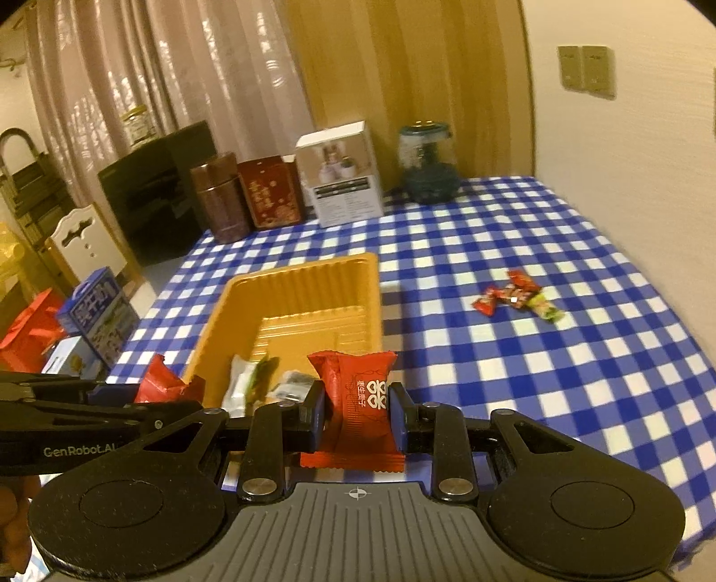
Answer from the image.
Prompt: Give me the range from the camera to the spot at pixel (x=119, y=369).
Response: 44.0cm

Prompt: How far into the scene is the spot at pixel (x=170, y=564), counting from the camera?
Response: 3.3cm

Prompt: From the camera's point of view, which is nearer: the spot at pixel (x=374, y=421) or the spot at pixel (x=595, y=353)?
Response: the spot at pixel (x=374, y=421)

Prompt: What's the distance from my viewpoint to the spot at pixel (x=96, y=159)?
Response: 137.2cm

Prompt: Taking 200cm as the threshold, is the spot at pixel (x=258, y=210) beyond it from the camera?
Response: no

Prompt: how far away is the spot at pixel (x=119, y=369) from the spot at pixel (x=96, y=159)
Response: 177.9cm

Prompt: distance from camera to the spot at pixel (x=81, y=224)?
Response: 109.8cm

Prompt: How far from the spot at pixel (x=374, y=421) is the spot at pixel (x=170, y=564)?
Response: 9.9cm

